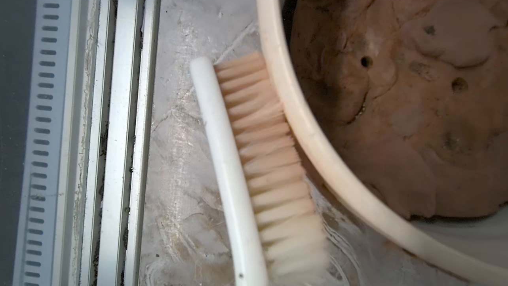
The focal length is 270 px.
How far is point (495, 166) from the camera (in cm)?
14.0
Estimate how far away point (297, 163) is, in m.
0.096
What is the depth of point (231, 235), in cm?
8.1
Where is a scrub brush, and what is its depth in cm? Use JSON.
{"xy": [273, 222], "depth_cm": 8.6}
